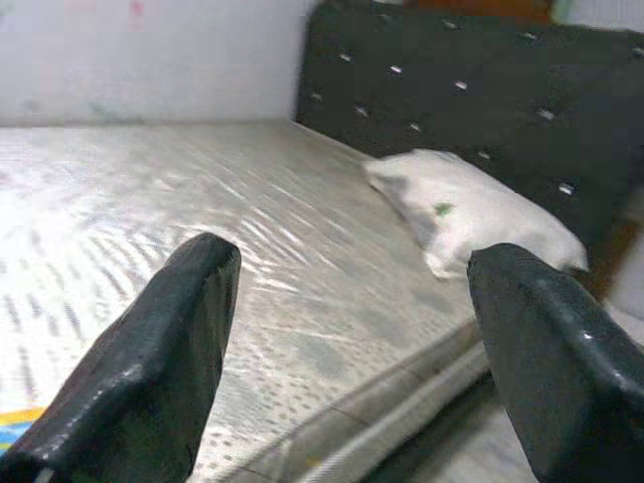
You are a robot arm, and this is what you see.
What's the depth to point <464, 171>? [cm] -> 109.9cm
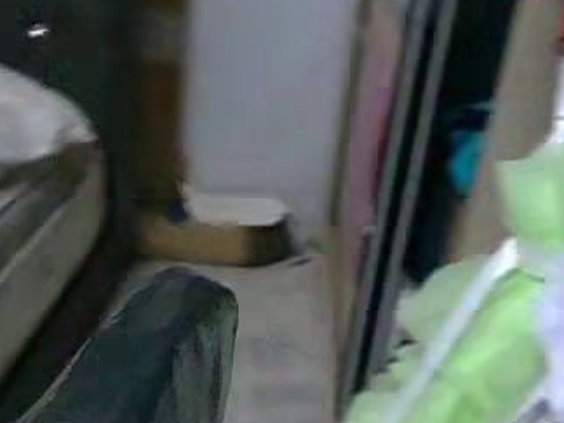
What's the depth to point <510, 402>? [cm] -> 57.8cm
